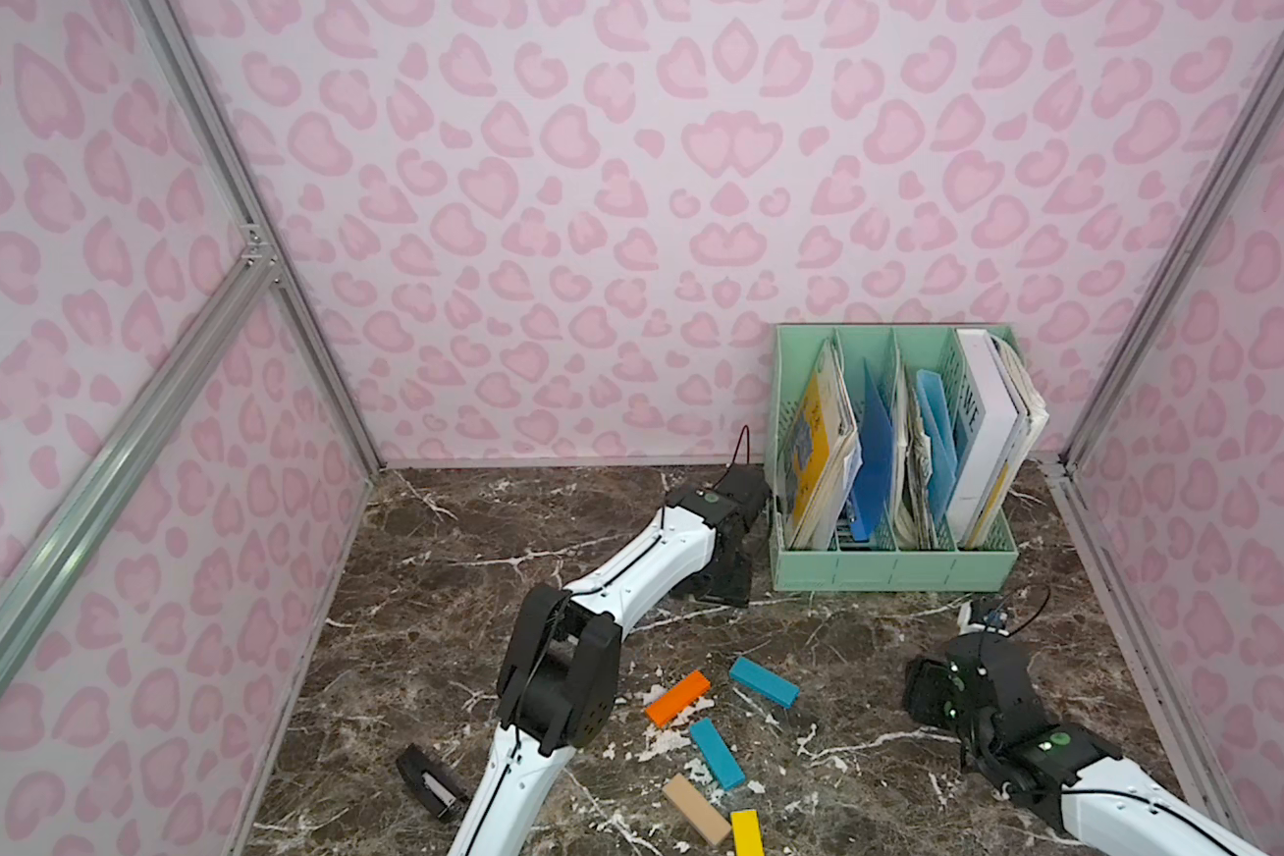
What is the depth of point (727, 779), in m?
0.884
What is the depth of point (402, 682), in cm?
98.4
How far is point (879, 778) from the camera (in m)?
0.892
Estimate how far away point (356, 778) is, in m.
0.901
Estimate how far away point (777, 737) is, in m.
0.927
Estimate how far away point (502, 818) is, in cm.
64.3
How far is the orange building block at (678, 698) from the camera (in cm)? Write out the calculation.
True size ≈ 9.2 cm
Edge pixels: (650, 720), (706, 676)
Size in the image = √((706 - 650)² + (720 - 676)²) = 71 px
Focal length ≈ 730 px
Depth = focal length × true size / size in the image = 730 × 9.2 / 71 = 94.6 cm
